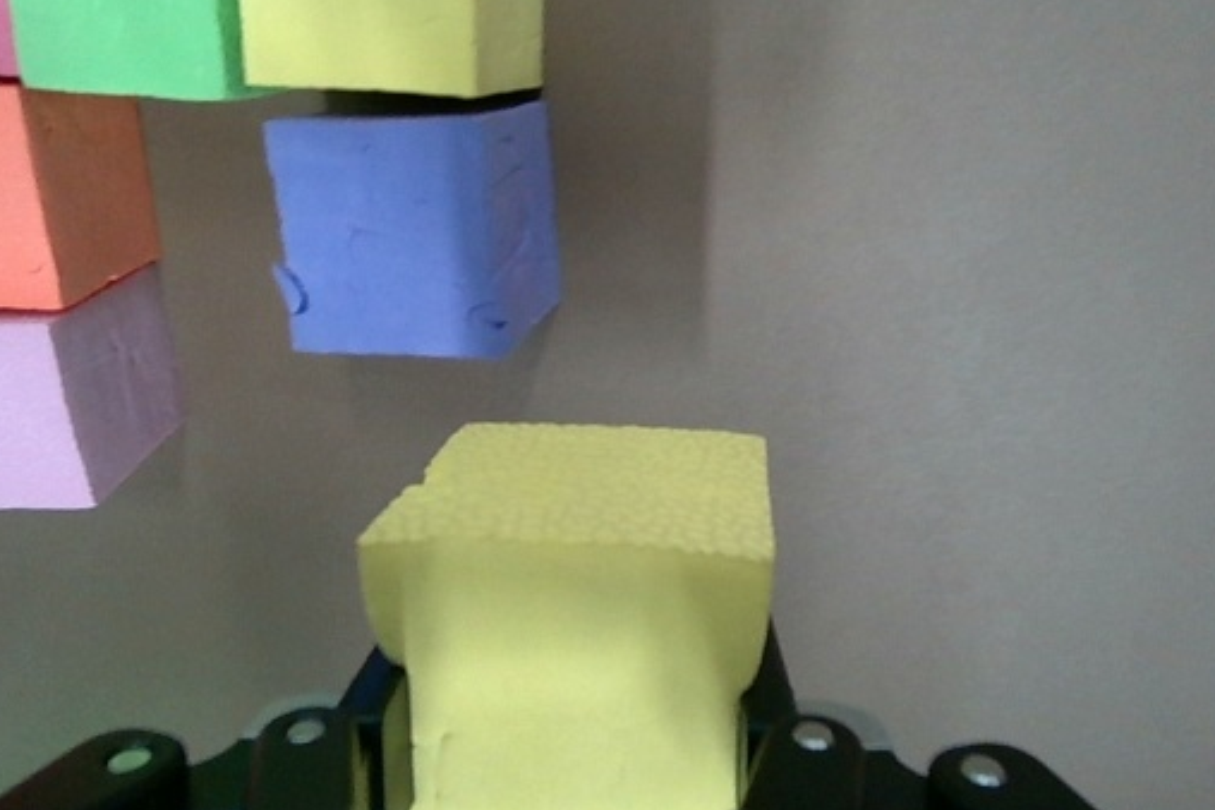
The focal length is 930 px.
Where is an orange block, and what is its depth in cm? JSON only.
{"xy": [8, 190], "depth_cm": 24.5}
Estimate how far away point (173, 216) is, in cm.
30.6
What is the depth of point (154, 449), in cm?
30.7
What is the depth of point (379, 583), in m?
0.129
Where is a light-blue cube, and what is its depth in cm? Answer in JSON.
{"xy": [420, 216], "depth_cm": 23.0}
